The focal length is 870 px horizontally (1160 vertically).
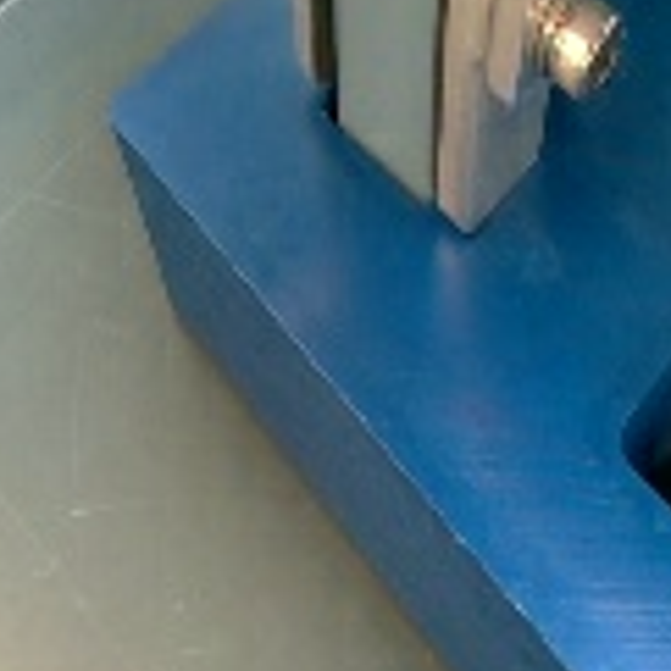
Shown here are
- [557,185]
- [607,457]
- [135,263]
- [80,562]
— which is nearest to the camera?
[607,457]

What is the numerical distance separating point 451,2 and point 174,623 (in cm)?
10.5

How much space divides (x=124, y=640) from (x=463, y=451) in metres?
0.081

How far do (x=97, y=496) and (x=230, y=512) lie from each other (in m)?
0.029

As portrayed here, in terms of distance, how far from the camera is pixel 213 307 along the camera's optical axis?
16.7cm

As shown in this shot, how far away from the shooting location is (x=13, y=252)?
0.709ft

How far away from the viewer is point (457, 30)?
11.7cm

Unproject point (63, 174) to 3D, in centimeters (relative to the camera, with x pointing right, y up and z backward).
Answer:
(-7.0, 3.2, -22.6)

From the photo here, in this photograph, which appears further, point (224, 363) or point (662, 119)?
point (224, 363)

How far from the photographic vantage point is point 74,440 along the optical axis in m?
0.191

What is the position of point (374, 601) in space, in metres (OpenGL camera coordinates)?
(0.008, -0.038, -0.169)

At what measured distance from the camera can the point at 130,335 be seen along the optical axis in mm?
201

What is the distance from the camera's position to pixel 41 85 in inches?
9.48

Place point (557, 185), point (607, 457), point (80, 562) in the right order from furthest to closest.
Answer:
point (80, 562)
point (557, 185)
point (607, 457)

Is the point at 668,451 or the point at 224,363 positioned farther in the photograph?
the point at 224,363

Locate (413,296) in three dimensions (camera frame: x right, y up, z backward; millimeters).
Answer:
(12, 5, -136)

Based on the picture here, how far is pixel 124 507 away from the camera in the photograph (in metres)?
0.183

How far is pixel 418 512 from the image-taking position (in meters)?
0.130

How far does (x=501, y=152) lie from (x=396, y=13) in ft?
0.077

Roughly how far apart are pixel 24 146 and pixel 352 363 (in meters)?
0.136

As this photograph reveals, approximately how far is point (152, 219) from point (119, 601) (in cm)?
5.7

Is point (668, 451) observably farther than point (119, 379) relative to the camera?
No

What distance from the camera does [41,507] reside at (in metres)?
0.186
